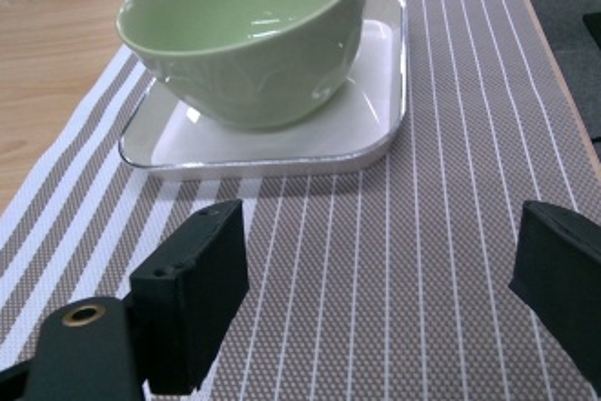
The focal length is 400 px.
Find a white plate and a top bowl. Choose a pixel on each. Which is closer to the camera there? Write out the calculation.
White plate: pixel (179, 144), depth ≈ 22.8 cm
Top bowl: pixel (246, 44), depth ≈ 15.2 cm
Compare the depths: 15.2 < 22.8
Closer: top bowl
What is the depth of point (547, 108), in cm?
19.6
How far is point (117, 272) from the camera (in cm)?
18.3
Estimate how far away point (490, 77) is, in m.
0.22
